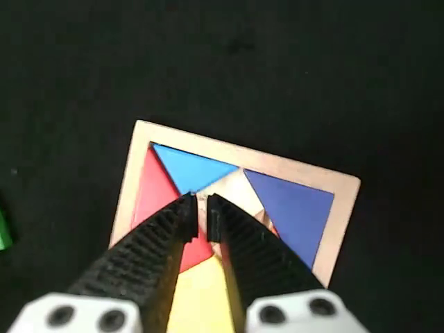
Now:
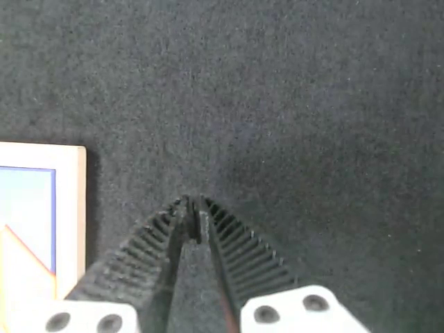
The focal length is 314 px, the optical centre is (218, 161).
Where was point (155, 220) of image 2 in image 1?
on the gripper
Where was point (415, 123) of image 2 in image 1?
out of view
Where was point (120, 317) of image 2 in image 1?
on the gripper
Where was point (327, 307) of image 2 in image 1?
on the gripper
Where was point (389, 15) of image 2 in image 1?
out of view
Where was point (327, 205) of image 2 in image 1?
out of view
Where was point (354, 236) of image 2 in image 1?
out of view
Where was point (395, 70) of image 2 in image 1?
out of view
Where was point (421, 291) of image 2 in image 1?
out of view
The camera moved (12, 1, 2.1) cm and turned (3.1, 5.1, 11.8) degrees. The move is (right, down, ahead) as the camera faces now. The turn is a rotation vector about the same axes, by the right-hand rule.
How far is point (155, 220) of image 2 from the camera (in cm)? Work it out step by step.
In image 1: it moves with the camera, so can't triangulate
Estimated depth ≈ 11.0 cm
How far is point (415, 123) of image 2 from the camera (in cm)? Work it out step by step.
In image 1: out of view, so can't triangulate
Estimated depth ≈ 14.2 cm
